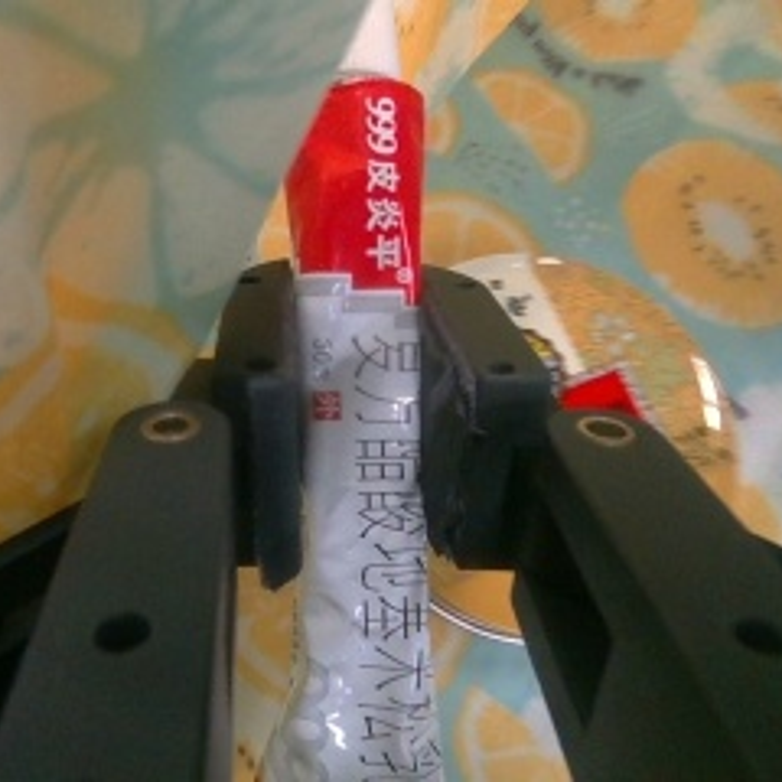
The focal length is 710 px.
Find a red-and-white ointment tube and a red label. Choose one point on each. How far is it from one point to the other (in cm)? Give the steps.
Red-and-white ointment tube: pixel (356, 724), depth ≈ 8.6 cm
Red label: pixel (353, 184), depth ≈ 8.8 cm
Offset in the image plane ≈ 6.6 cm
Depth offset = 8.8 - 8.6 = 0.2 cm
Distance = √(offset in the image plane² + depth offset²) = √(6.6² + 0.2²) = 6.6 cm
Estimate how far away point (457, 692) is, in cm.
13.2
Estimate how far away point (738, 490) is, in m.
0.144
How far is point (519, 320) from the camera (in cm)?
12.9
